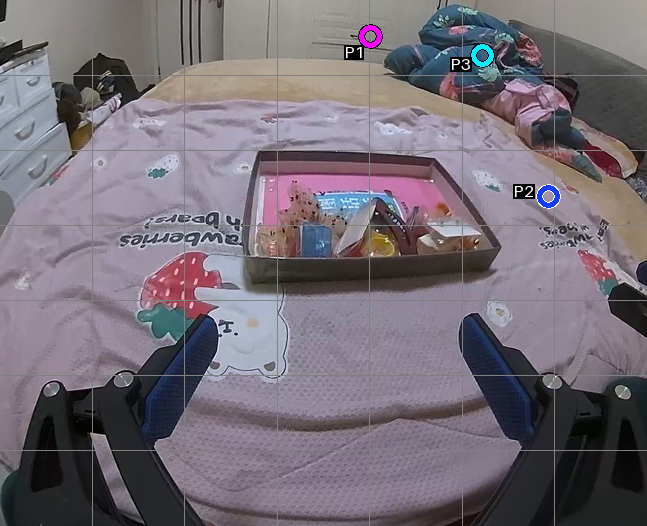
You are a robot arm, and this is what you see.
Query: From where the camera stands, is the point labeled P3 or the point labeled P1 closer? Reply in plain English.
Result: Looking at the point labeled P3 and the point labeled P1, the camera sits closer to the point labeled P3.
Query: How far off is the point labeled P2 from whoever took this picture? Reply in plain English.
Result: The camera is separated from the point labeled P2 by 0.475 m.
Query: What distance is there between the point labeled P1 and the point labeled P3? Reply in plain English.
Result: Measured in 3D, the distance from the point labeled P1 to the point labeled P3 is 1.669 m.
